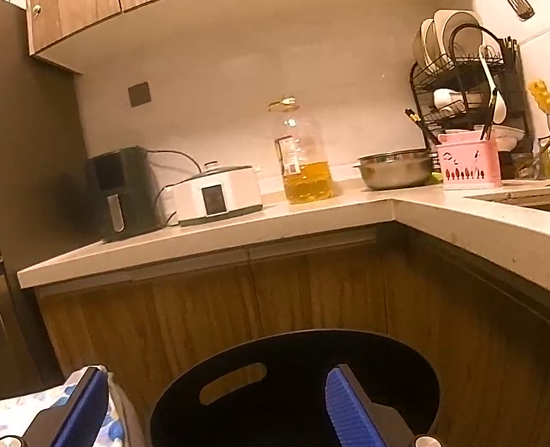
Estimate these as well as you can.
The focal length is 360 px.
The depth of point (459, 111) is 100.1 cm.
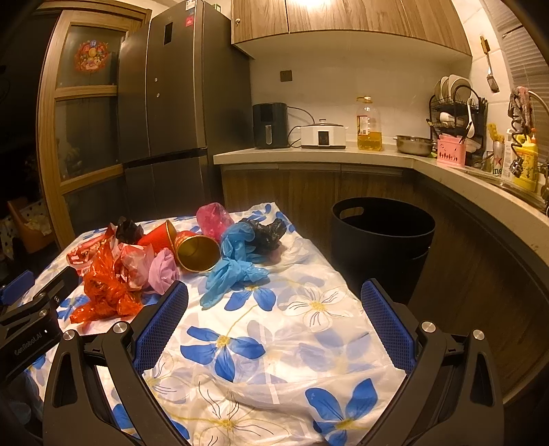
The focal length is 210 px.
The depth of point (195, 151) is 93.8 cm.
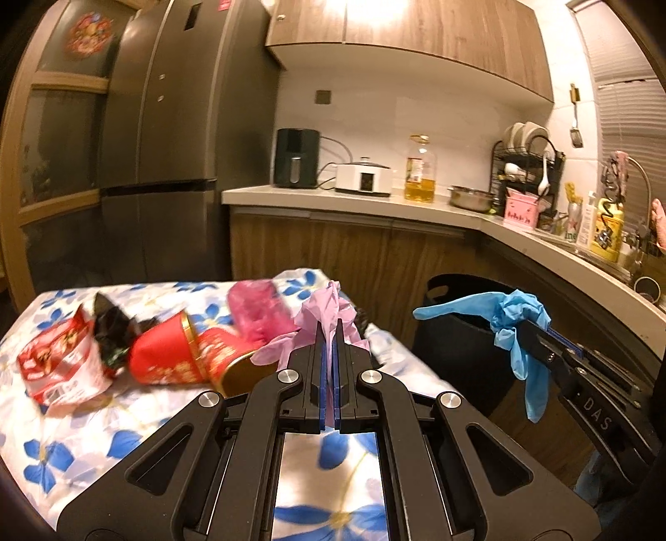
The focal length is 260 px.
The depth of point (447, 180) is 130.0 cm.
